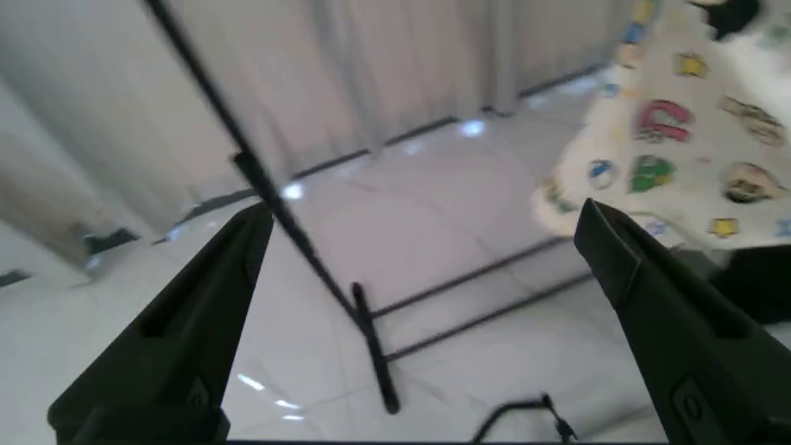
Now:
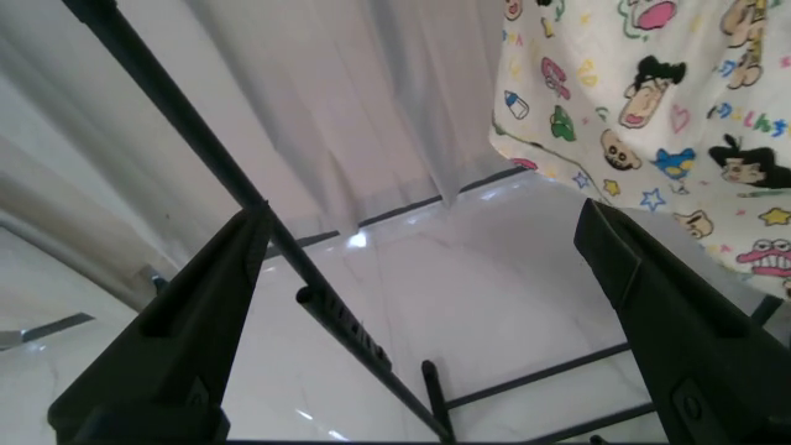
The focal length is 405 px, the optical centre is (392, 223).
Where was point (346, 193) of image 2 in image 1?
[280, 145]
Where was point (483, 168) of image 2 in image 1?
[407, 124]
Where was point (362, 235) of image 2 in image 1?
[297, 187]
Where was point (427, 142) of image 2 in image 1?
[352, 96]
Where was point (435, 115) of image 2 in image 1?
[359, 70]
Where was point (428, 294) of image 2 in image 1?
[356, 231]
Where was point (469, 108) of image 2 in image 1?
[388, 65]
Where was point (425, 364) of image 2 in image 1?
[354, 284]
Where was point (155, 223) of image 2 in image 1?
[90, 168]
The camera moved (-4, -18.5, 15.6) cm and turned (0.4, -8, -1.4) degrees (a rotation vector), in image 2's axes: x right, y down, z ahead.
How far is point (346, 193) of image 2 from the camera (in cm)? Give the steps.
Match in image 1: (280, 145)
Lens distortion: small
Corrected for the turn = (280, 145) rotated by (-0.4, 8, 1.4) degrees = (341, 148)
Disparity in y = 148 - 193 = -45 px
Pixels from centre = 148 - 223 = -75 px
Depth = (focal length * move down - pixels from centre * move ahead) / disparity = (405 * (-18.5) - (-75) * 15.6) / (-45) = (-7492.5 - (-1170)) / (-45) = -6322.5 / (-45) = 140.5 cm
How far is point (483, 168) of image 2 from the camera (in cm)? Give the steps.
Match in image 1: (407, 124)
Lens distortion: small
Corrected for the turn = (407, 124) rotated by (-0.4, 8, 1.4) degrees = (467, 127)
Disparity in y = 127 - 168 = -41 px
Pixels from centre = 127 - 223 = -96 px
Depth = (focal length * move down - pixels from centre * move ahead) / disparity = (405 * (-18.5) - (-96) * 15.6) / (-41) = (-7492.5 - (-1497.6)) / (-41) = -5994.9 / (-41) = 146.2 cm
